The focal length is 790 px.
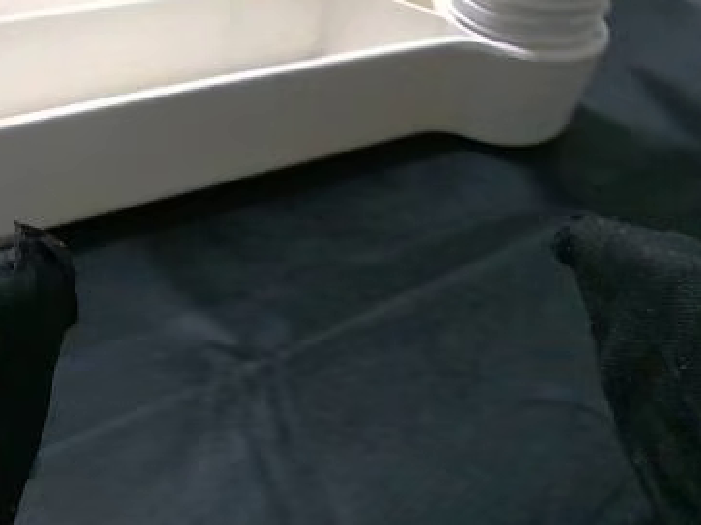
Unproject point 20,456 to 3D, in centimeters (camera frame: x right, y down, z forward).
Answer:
(-3.5, 2.0, 8.1)

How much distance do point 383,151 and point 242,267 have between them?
0.072m

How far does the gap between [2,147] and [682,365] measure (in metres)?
0.154

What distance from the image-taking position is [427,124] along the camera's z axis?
0.263m

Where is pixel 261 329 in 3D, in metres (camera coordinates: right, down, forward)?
(-0.023, 0.017, 0.199)

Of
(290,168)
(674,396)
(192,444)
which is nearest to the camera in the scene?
(674,396)

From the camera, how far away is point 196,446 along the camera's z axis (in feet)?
0.568

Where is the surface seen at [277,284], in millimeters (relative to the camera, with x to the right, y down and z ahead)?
(-20, 6, 210)

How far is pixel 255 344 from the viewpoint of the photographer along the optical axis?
0.195 m

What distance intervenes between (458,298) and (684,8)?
269mm

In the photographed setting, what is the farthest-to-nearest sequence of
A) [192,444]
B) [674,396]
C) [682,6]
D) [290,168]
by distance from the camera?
1. [682,6]
2. [290,168]
3. [192,444]
4. [674,396]

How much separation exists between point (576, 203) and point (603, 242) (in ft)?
0.533

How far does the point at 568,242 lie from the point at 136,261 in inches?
5.18

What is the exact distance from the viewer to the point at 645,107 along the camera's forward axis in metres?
0.311

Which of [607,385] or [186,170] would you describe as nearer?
[607,385]

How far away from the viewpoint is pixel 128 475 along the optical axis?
6.46 inches

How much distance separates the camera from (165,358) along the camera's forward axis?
7.41 inches

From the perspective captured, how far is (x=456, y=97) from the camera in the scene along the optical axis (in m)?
0.260

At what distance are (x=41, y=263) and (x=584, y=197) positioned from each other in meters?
0.206

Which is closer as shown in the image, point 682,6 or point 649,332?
point 649,332

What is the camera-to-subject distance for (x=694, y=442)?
8.0 centimetres

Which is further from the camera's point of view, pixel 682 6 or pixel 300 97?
pixel 682 6

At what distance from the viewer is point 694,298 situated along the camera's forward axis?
82mm
